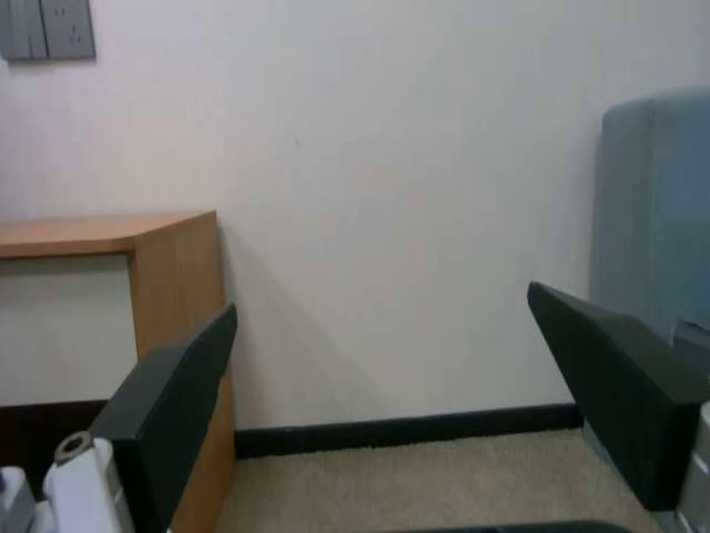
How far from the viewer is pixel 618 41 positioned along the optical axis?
0.76m

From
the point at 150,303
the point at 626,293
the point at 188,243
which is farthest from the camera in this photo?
the point at 626,293

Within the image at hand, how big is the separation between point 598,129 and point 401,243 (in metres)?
0.47

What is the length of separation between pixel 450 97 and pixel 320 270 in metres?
0.39

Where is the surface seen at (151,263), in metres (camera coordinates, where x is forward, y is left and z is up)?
(0.492, 0.281, 0.004)

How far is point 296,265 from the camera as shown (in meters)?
0.80

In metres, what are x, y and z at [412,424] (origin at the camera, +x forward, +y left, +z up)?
(0.865, -0.136, -0.284)

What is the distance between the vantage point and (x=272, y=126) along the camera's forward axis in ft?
2.47

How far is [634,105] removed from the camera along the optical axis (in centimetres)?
67.1

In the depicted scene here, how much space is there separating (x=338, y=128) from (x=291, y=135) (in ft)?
0.32

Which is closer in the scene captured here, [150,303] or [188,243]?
[150,303]

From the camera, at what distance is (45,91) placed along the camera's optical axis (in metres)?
0.71

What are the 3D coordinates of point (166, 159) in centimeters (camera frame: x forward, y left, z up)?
(74.9, 39.6, 16.9)

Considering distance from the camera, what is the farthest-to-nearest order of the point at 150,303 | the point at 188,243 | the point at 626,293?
the point at 626,293 → the point at 188,243 → the point at 150,303

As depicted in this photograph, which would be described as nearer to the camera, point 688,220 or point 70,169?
point 688,220

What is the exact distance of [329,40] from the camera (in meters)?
0.73

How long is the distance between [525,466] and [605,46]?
27.73 inches

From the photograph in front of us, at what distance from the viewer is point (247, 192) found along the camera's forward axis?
0.77 meters

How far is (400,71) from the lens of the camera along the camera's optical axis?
0.75 meters

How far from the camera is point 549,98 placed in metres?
0.77

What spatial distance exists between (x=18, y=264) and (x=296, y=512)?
0.55 m

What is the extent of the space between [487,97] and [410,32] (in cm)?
19.3

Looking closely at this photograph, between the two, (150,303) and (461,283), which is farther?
(461,283)
